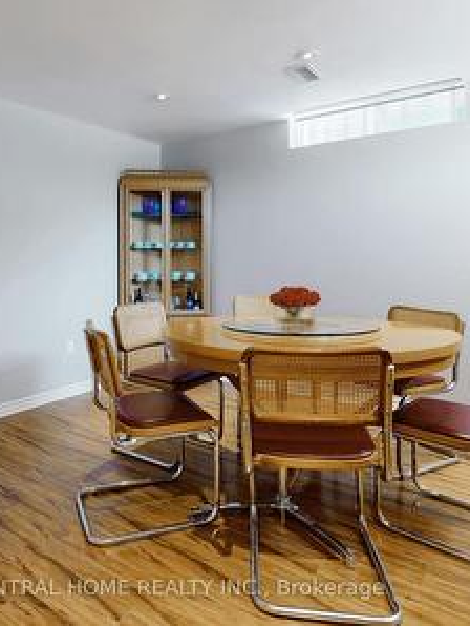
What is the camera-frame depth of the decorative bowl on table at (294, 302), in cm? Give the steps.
Edges: (268, 299), (321, 299)
Real size parallel to the image plane ≈ 27.8 cm
Apparent size = 321 - 268 = 53 px
Focal length ≈ 480 px
Distance = focal length × real size / apparent size = 480 × 27.8 / 53 = 251.8 cm
